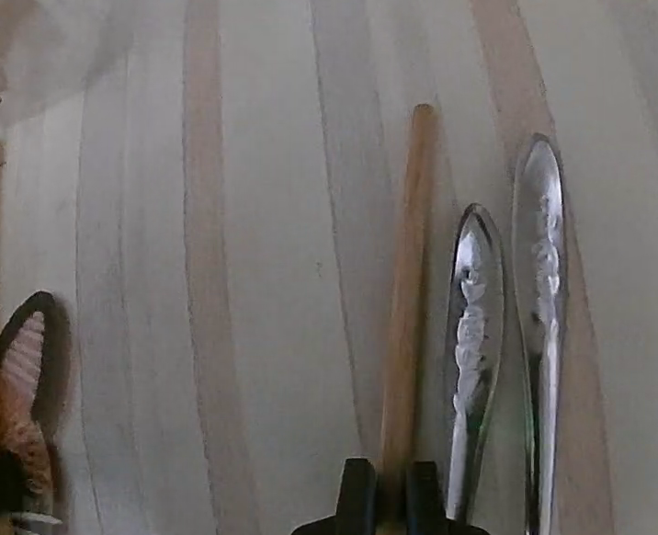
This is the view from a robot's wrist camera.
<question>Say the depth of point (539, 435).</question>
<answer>11.8 cm</answer>
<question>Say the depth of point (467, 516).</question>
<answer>11.8 cm</answer>
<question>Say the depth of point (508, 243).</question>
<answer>12.9 cm</answer>
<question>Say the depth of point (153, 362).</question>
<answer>14.5 cm</answer>
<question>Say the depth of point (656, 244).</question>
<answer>12.0 cm</answer>
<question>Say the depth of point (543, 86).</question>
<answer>13.4 cm</answer>
